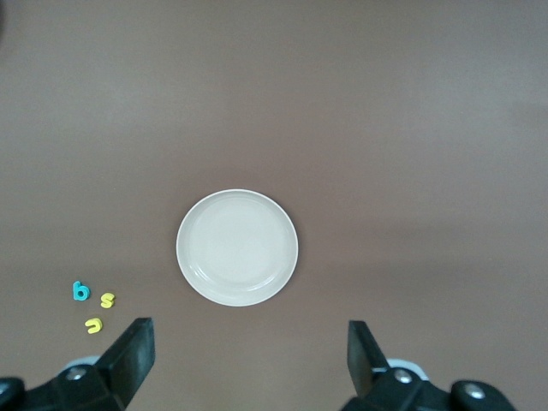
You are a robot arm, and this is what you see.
Q: how far are the fingertips from the beige plate at pixel (238, 248) in m? -> Looks like 0.401 meters.
